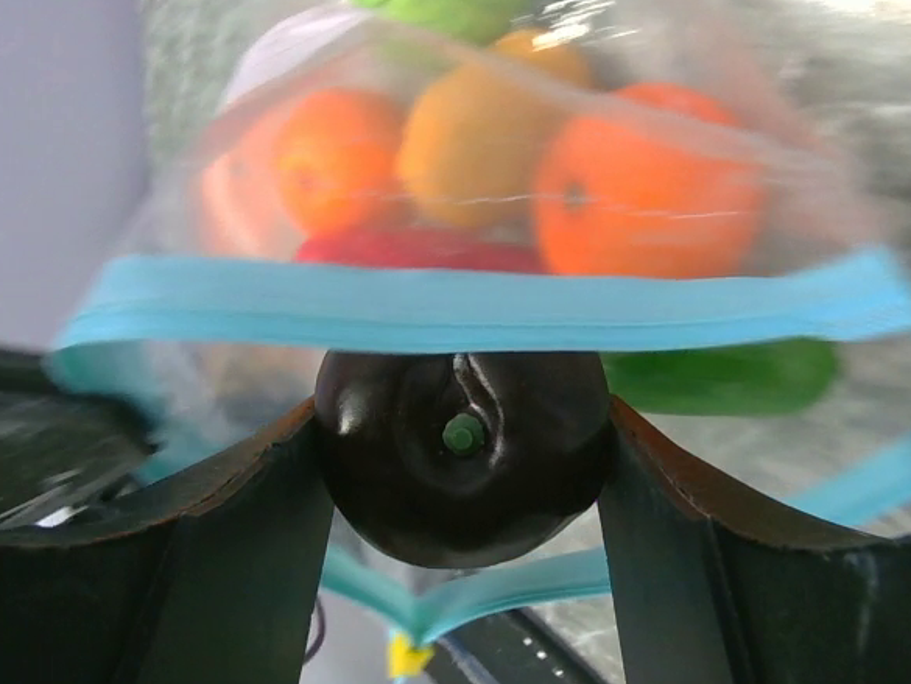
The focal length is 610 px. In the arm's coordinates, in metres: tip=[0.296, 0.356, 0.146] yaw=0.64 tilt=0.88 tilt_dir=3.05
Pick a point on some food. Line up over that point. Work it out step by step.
Food: at (457, 460)
Spot straight below the gripper: (701, 295)
Offset right in the picture ≈ 0.024 m (measured in the arm's xy plane; from this camera angle, the point appears left of the landing spot)
Offset up in the picture ≈ 0.006 m (measured in the arm's xy plane; from this camera angle, the point appears below the landing spot)
Picture right, in the arm's axes = (cos(yaw), sin(yaw)) = (cos(0.64), sin(0.64)) = (0.802, 0.597)
Picture up, in the arm's axes = (-sin(yaw), cos(yaw)) = (-0.597, 0.802)
Move = offset right × picture right + offset up × picture up = 0.024 × (0.802, 0.597) + 0.006 × (-0.597, 0.802) = (0.016, 0.019) m
Target = tip + move = (0.296, 0.356) + (0.016, 0.019) = (0.312, 0.375) m
Distance to move = √(0.016² + 0.019²) = 0.025 m
Lined up to begin with (within 0.02 m)? 0.025 ≥ 0.02, so no
